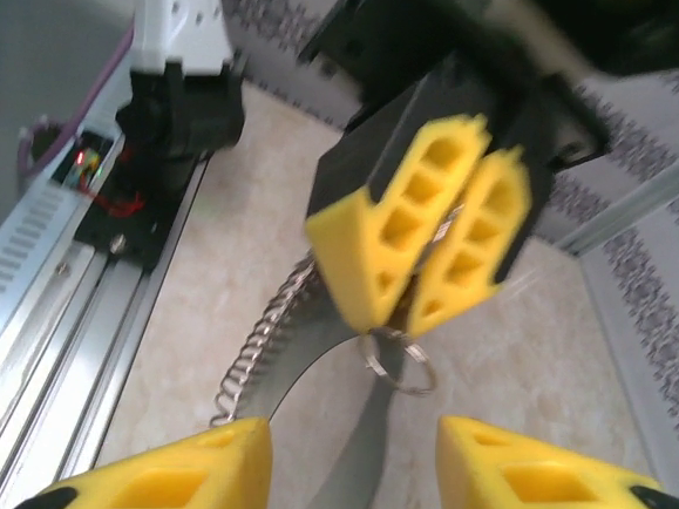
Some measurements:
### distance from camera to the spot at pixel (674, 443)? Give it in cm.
66.0

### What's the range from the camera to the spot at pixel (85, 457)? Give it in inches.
12.3

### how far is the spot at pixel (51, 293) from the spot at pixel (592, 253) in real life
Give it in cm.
92.7

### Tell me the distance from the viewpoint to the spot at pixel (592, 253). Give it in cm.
91.9

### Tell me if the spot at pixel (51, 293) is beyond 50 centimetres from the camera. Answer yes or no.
No.

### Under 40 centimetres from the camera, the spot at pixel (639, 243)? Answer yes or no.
No.

